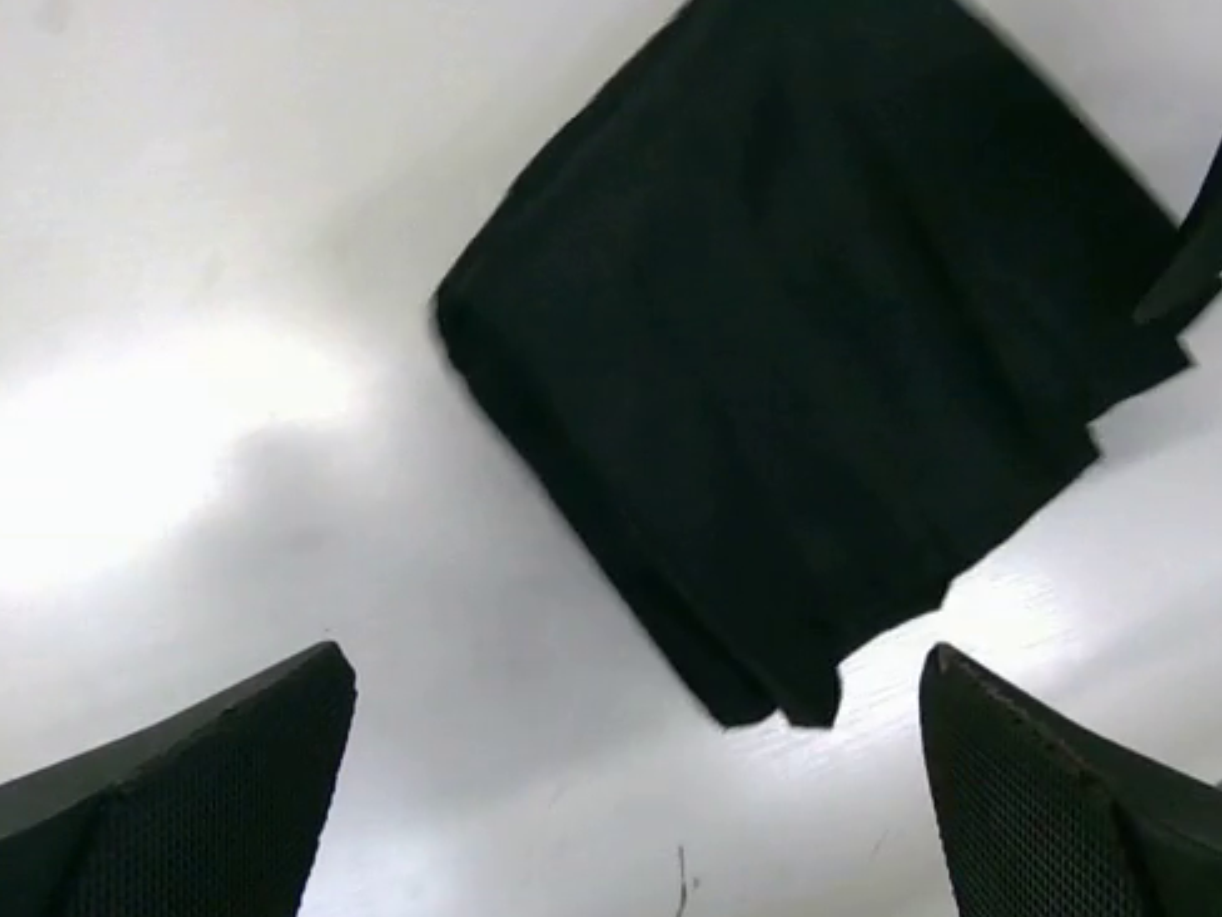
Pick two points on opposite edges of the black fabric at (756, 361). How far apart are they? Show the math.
True span ≈ 22.6 cm
Edges: (582, 536), (1038, 79)
Span in pixels = √((1038 - 582)² + (536 - 79)²) = 646 px
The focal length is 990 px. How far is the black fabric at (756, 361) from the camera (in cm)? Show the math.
Distance from the camera = focal length × true span / span in pixels = 990 × 22.6 / 646 = 34.6 cm
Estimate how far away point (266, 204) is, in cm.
30.8
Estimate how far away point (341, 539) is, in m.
0.33
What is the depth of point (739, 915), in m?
0.39
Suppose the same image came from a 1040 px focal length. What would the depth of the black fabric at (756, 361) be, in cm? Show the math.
Distance from the camera = focal length × true span / span in pixels = 1040 × 22.6 / 646 = 36.4 cm
